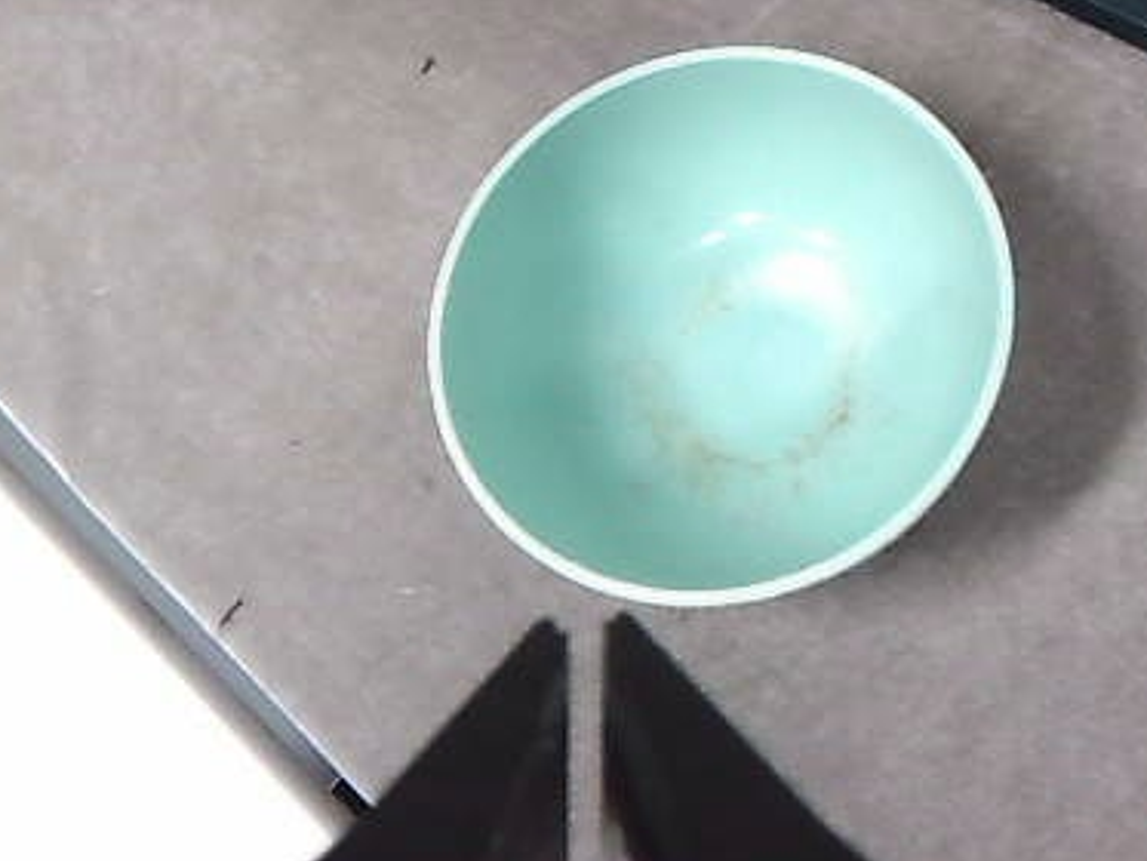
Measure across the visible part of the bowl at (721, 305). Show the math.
Actual size ≈ 11.7 cm
Edge pixels: (432, 325), (1010, 325)
Size in the image = 1010 − 432 = 578 px
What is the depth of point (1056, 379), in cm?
30.6
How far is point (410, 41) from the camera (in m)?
0.392
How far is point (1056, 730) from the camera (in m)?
0.282
